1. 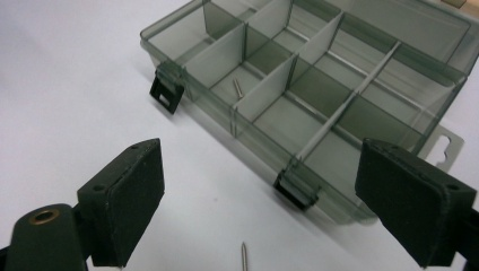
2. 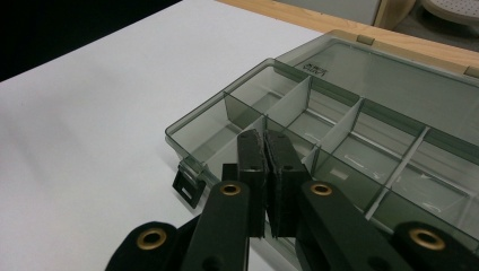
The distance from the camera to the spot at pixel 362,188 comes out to 15.9 cm.
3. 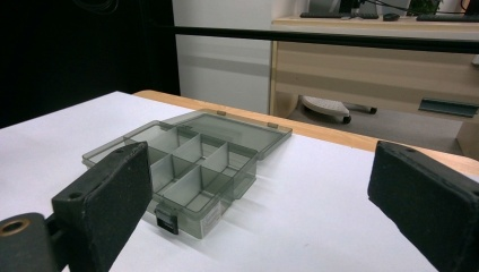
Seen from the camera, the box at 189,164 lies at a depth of 30.5 cm.
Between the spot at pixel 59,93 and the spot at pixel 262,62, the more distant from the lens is the spot at pixel 262,62.
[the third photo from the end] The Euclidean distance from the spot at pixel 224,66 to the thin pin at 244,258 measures 14.2 cm.
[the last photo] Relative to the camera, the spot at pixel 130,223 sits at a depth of 7.4 cm.
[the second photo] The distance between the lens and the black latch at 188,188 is 18.5 cm.
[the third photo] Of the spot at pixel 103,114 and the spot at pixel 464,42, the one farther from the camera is the spot at pixel 464,42.
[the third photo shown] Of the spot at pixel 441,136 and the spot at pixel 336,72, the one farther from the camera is the spot at pixel 441,136.
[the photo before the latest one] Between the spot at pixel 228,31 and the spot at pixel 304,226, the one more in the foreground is the spot at pixel 304,226.
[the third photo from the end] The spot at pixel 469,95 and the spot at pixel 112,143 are 29.5 cm apart.
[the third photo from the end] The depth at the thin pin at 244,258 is 14.8 cm.
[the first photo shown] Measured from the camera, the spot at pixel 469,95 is 20.8 cm away.
